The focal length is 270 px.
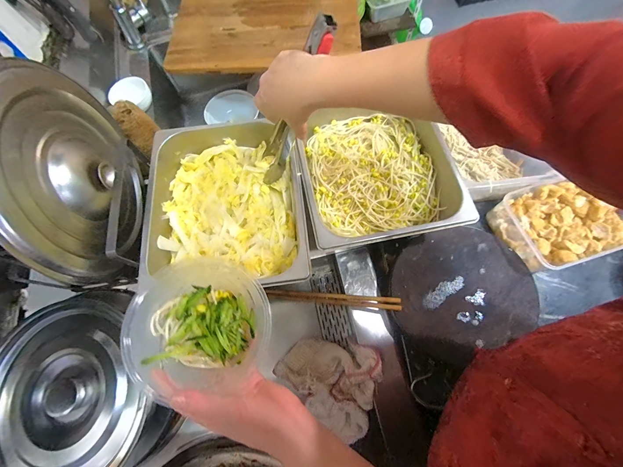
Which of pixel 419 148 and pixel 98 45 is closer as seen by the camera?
pixel 419 148

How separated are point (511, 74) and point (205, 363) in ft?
1.31

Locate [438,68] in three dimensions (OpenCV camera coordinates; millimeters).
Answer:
(107, -139, 226)

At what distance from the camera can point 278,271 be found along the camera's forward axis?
491mm

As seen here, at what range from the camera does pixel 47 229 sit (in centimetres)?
33.2

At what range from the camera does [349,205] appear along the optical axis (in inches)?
20.89

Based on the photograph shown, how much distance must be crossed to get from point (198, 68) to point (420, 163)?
64.4cm

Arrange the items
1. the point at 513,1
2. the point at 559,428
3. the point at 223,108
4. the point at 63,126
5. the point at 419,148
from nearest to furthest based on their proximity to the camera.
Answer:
the point at 559,428
the point at 63,126
the point at 419,148
the point at 223,108
the point at 513,1

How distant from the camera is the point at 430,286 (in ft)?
1.64

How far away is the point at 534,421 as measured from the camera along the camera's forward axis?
224 mm

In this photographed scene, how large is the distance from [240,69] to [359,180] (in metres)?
0.48

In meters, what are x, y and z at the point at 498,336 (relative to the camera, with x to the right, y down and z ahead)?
(0.323, 0.178, 0.462)

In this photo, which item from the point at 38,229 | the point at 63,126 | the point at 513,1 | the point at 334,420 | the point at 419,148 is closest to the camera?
the point at 38,229

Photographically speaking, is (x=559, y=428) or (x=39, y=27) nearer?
(x=559, y=428)

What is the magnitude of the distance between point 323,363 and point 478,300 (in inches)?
12.10

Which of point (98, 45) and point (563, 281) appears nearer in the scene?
point (563, 281)

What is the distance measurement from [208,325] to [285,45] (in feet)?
2.38

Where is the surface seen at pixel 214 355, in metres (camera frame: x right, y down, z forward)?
(-0.111, 0.140, 0.305)

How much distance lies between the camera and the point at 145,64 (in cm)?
74.2

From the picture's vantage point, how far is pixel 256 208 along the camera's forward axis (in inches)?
20.31

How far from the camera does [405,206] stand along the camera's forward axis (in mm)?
523

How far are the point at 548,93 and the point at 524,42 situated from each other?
4.1cm

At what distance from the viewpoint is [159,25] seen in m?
1.10
